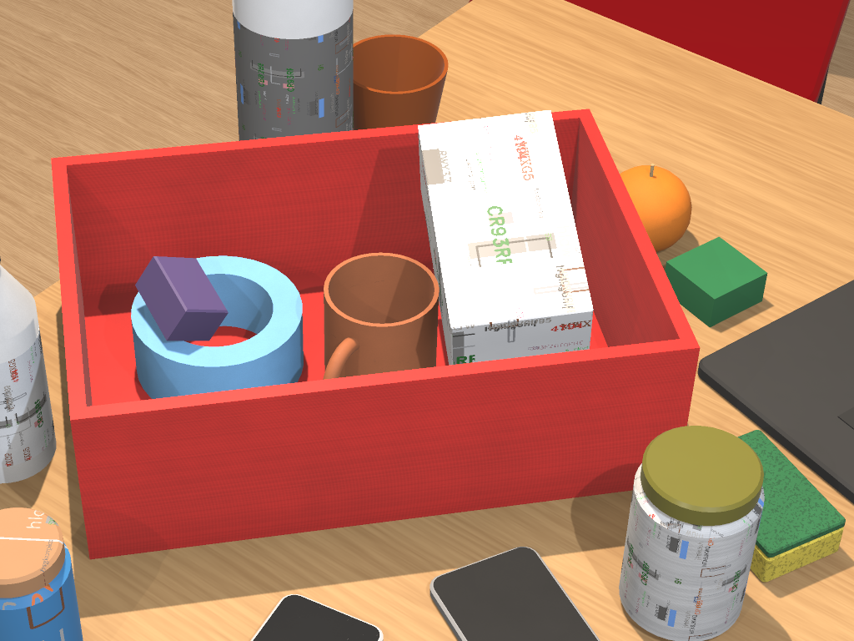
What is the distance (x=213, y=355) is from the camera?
1.20 metres

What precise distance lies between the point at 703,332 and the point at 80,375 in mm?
464

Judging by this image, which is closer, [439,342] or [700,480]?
[700,480]

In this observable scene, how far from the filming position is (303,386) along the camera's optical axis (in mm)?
1081

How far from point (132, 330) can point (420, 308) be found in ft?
0.70

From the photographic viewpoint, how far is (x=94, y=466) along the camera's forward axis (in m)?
1.08

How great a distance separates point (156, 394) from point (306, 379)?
10.3cm

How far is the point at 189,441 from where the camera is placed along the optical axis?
1084 millimetres

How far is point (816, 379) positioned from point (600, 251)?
173 mm

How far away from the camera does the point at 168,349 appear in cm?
120.6

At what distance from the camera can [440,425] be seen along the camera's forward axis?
1.12 m

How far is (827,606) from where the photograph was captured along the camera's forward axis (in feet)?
3.68

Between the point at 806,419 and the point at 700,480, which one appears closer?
the point at 700,480

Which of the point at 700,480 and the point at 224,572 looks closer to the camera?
the point at 700,480

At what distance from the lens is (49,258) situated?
8.425 ft

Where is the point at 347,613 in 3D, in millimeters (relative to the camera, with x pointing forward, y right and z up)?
(1106, -48, -177)

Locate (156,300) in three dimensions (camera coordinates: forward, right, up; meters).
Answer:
(1.210, -0.179, 0.014)
